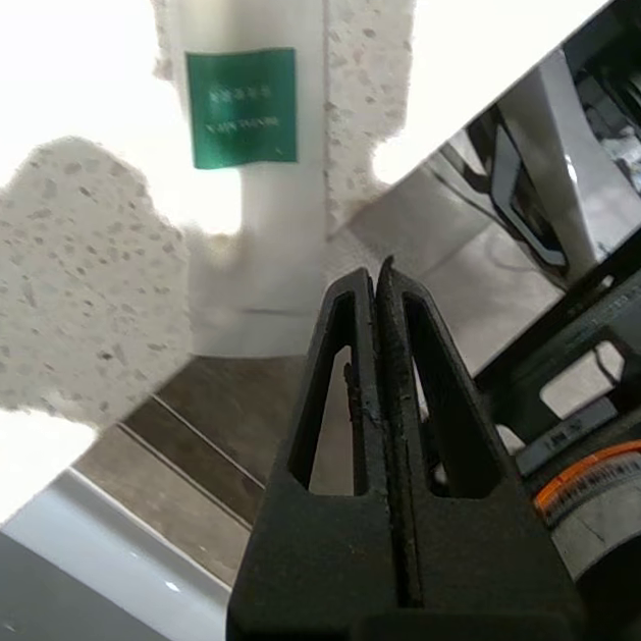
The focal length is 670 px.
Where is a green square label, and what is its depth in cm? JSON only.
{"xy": [245, 81], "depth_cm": 16.1}
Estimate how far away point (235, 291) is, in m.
0.190
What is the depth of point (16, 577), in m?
0.562
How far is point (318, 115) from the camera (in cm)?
16.9
